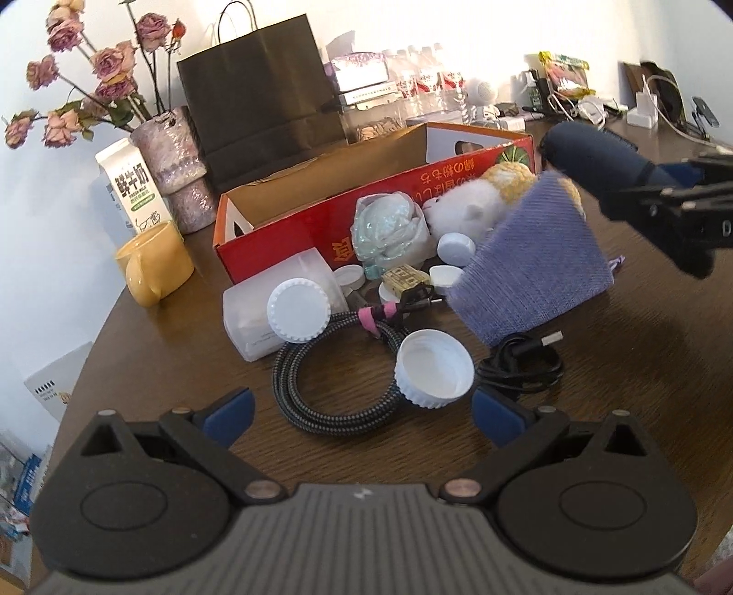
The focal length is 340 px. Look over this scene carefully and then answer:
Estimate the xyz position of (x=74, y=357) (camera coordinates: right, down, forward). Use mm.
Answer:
(-843, 152, 723)

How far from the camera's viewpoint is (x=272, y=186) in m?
0.449

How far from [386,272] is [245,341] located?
111mm

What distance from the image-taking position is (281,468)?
0.166m

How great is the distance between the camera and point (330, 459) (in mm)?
165

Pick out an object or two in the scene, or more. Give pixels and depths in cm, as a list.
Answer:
- white jar (248, 319): 22.3 cm
- purple cloth (536, 266): 16.7 cm

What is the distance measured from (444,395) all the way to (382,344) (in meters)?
0.072

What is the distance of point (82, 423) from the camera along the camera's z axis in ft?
0.761

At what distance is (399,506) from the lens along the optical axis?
2.12 inches

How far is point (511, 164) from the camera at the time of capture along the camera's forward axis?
0.272m

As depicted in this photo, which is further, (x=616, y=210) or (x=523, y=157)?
(x=523, y=157)

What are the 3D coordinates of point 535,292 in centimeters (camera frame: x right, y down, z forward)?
(9.5, -0.7, 17.2)

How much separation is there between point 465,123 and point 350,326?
0.693 m

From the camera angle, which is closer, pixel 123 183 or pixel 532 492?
pixel 532 492

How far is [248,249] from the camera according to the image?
10.22 inches

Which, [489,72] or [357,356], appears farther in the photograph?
[489,72]

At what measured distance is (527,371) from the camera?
0.165 metres

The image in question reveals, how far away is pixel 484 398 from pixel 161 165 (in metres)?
0.620
